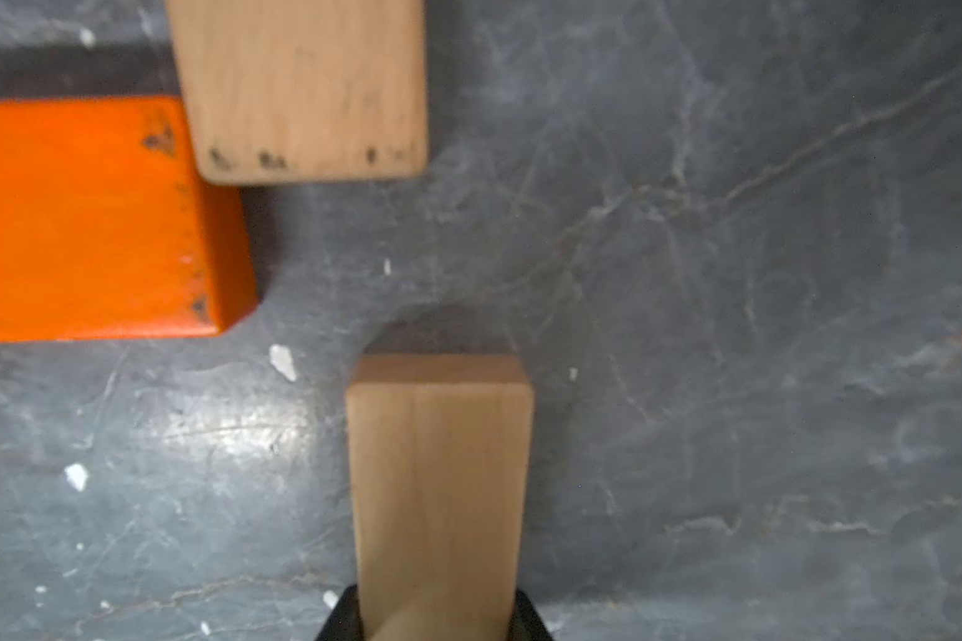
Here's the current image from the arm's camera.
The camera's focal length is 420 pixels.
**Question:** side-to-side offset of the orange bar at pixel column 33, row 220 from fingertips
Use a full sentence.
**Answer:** With respect to the gripper tips, the lateral displacement of the orange bar at pixel column 33, row 220 is 0.055 m left.

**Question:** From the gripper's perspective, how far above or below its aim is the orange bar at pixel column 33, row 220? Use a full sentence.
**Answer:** Seen from the wrist camera, the orange bar at pixel column 33, row 220 sits off the gripper axis vertically, at 0.079 m up.

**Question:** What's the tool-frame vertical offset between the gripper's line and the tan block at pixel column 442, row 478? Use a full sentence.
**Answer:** On the wrist cam picture, the tan block at pixel column 442, row 478 is away from where the fingers aim, vertically, by 0.041 m up.

